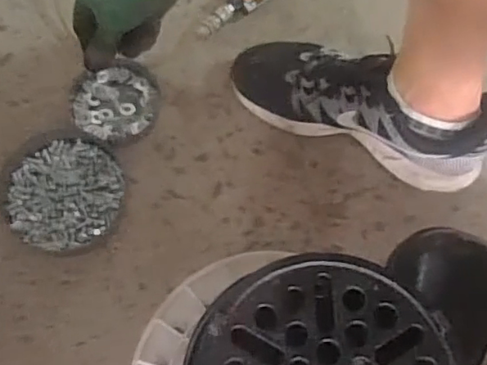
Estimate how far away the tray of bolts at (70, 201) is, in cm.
63.1
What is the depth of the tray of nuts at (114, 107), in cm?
66.6
